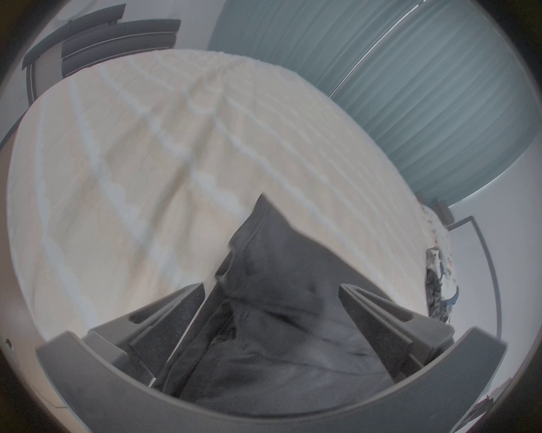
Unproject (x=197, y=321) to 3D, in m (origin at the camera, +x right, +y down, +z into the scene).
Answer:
(-0.051, 0.074, 0.082)

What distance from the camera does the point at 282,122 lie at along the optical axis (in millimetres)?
264

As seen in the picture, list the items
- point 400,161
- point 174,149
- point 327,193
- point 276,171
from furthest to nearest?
point 400,161 → point 327,193 → point 276,171 → point 174,149

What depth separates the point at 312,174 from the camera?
0.744ft

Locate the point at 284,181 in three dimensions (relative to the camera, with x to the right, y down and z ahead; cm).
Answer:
(1.8, -4.6, 18.8)

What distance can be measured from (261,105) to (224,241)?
29.0cm

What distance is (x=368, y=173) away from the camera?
1.270 ft

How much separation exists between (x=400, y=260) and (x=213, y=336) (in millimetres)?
407

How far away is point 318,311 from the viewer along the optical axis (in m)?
0.12

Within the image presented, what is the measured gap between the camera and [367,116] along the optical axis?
102.2 centimetres

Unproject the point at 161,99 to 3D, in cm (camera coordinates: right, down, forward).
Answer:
(-14.8, -16.0, 13.7)

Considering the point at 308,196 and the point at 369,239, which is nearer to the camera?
the point at 308,196

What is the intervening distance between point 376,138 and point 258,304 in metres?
1.65

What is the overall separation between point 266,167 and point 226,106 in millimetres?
138

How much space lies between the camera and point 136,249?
83 mm

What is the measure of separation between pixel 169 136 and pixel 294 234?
0.18m

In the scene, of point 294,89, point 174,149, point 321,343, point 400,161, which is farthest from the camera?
point 400,161

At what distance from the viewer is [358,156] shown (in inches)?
16.17

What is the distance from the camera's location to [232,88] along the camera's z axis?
0.25 meters

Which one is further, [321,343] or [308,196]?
[308,196]

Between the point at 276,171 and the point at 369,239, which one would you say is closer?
the point at 276,171

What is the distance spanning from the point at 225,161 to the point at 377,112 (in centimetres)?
155.3

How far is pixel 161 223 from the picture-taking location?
9.9 cm
